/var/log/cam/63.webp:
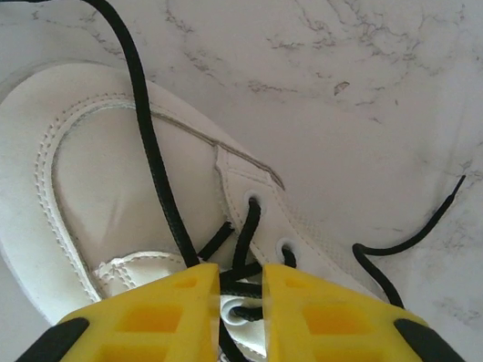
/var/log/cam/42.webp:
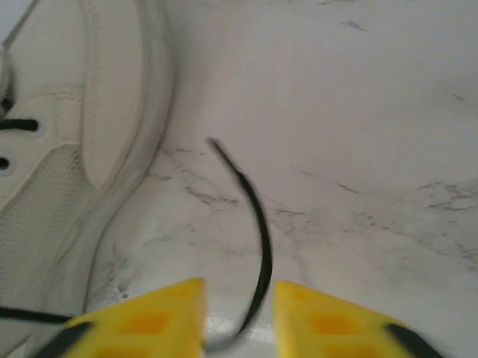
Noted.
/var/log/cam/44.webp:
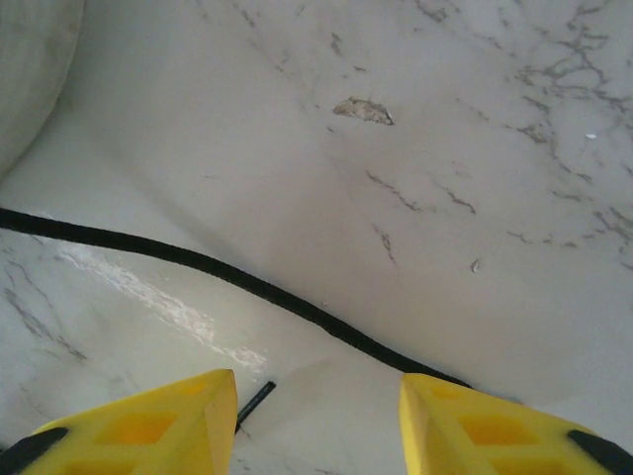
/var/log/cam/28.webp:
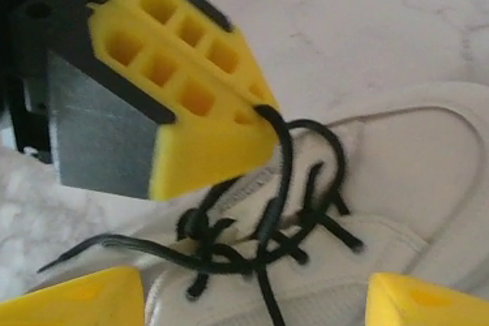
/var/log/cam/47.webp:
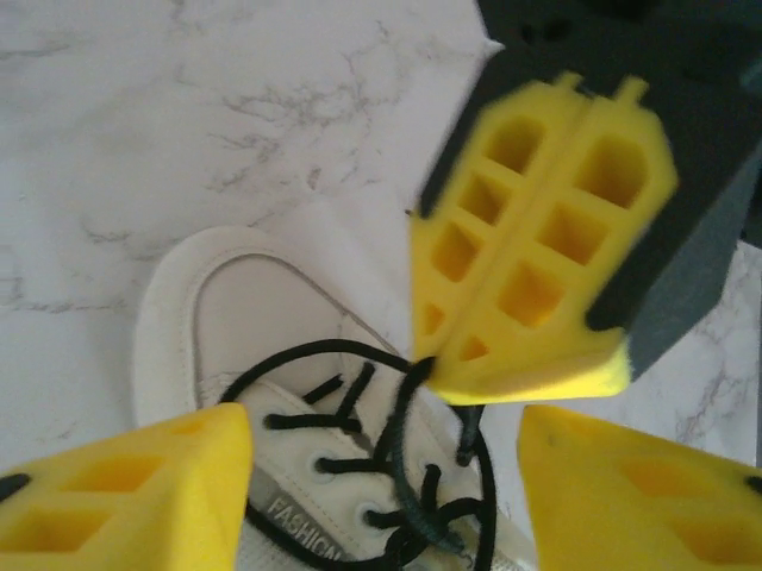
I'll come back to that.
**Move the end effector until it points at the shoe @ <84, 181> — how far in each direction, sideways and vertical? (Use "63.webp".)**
That's 45 mm to the left and 20 mm up.

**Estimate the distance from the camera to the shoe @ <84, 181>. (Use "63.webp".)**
About 102 mm from the camera.

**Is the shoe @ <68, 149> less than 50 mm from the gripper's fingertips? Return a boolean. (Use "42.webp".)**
false

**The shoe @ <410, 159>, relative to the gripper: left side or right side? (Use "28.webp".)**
My answer: right.

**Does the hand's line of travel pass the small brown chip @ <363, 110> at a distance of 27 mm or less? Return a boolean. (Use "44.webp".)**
false

